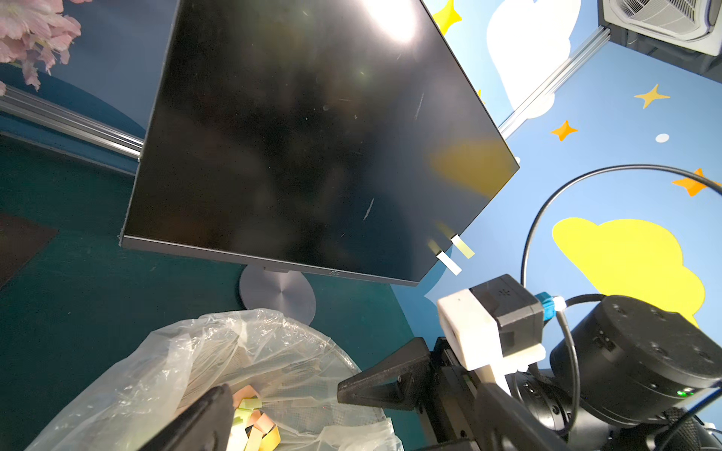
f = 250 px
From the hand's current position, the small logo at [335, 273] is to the left.
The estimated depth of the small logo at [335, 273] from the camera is 48.4 cm.
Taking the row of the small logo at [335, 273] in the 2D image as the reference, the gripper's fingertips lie below it.
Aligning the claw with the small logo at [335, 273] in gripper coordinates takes 3.9 cm to the left and 17.7 cm down.
